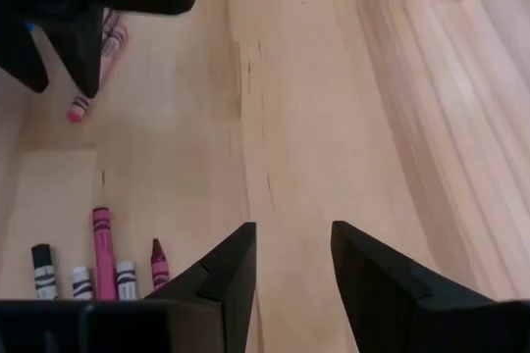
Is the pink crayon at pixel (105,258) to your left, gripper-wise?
Yes
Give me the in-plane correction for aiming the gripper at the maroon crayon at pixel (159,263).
Left: 6.8 cm / down: 4.7 cm
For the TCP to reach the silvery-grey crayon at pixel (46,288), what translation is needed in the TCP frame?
Left: 12.1 cm / down: 5.2 cm / forward: 3.2 cm
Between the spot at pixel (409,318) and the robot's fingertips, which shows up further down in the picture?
The spot at pixel (409,318)
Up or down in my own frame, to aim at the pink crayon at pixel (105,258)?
Down
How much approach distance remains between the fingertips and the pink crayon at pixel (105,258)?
~4.6 cm
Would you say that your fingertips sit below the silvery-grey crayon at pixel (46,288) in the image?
No
